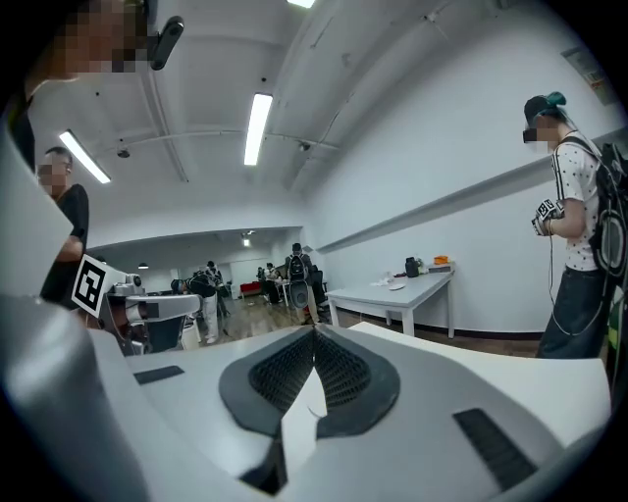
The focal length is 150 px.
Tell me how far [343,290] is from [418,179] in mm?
1474

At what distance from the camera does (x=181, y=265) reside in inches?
189.09

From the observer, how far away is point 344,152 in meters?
2.219

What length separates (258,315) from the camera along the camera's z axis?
12.390ft

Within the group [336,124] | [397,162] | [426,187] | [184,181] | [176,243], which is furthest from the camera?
[176,243]

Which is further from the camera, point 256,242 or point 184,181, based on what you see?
point 256,242

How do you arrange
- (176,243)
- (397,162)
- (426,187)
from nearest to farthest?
(426,187) < (397,162) < (176,243)

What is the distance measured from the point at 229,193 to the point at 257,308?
357.9 centimetres

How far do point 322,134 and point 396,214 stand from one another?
1.919 metres

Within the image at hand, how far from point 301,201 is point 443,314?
3.632 metres

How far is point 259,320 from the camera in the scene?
3302 mm

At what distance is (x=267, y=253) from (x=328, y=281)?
3.871 m

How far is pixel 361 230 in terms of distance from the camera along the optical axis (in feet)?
7.226

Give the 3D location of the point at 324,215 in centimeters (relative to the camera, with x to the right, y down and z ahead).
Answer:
(20.6, -75.3, 306.1)

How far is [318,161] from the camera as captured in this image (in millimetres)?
2681

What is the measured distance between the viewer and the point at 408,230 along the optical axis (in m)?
1.607

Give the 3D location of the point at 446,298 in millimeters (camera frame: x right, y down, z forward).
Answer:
(1441, 519, 1255)

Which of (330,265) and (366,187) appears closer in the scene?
(366,187)

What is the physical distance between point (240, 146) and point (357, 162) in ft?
6.748

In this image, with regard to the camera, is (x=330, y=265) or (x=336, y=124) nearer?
(x=336, y=124)

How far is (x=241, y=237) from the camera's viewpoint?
575.5cm

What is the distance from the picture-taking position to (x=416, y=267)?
1.398 m

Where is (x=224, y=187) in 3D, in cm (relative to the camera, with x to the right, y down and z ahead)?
(-205.4, -144.1, 292.3)
